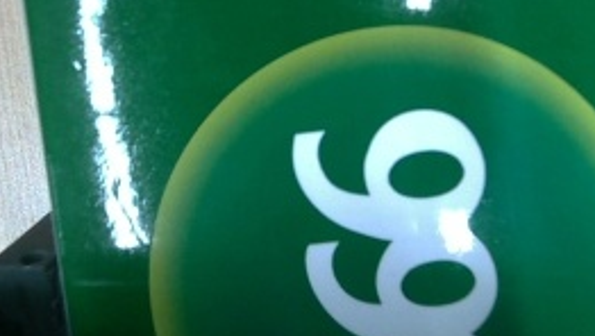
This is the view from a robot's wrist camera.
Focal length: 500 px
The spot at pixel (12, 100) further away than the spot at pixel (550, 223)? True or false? True.
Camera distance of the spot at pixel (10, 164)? 140 mm from the camera.
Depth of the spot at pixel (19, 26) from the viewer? That's 137 mm.
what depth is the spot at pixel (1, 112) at Estimated at 139 mm.
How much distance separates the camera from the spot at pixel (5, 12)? About 136 mm.
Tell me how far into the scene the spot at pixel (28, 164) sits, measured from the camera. Around 140 mm.
